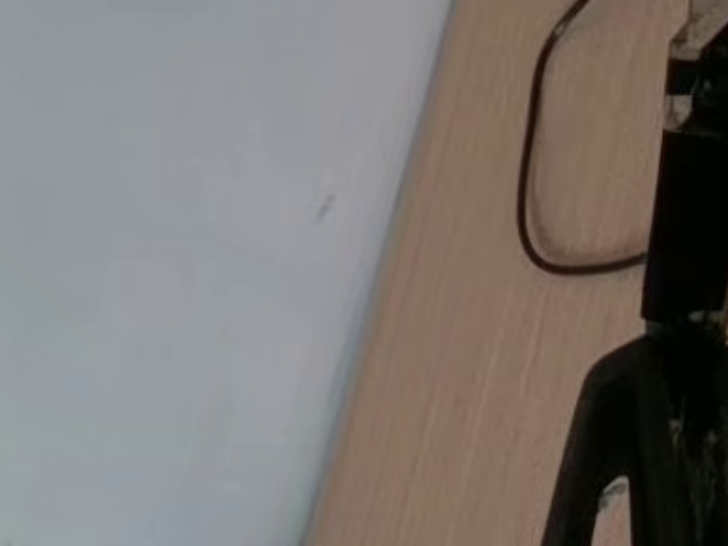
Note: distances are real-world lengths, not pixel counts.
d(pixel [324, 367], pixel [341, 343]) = 0.5 in
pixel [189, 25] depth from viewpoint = 18.9 in
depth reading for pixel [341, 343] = 20.1 in
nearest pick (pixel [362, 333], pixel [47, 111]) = Pixel [47, 111]
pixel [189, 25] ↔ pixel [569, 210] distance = 6.1 in
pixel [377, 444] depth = 18.9 in
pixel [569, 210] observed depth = 17.6 in
